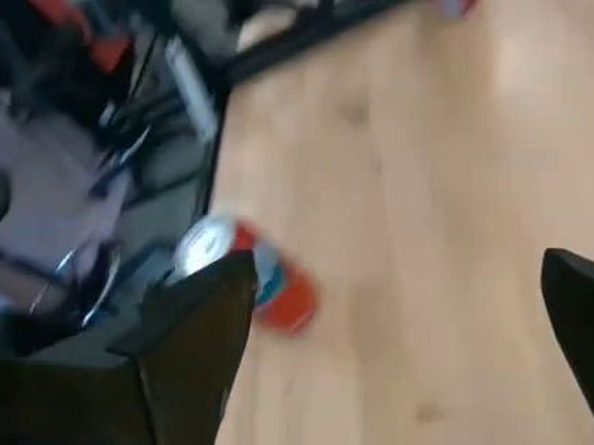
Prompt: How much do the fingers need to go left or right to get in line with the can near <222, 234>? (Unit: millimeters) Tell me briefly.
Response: From here, 114 mm left.

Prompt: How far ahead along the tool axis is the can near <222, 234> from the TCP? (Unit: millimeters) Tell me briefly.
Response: Roughly 203 mm.

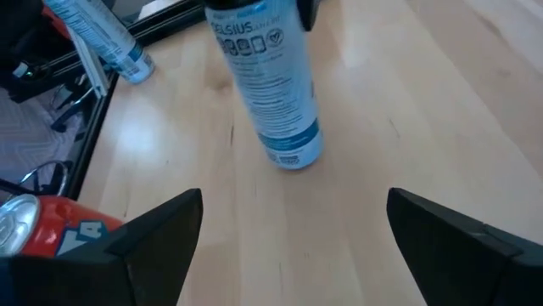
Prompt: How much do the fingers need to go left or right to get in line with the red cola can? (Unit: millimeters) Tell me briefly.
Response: From here, 151 mm left.

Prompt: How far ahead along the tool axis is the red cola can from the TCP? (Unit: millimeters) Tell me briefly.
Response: Roughly 49 mm.

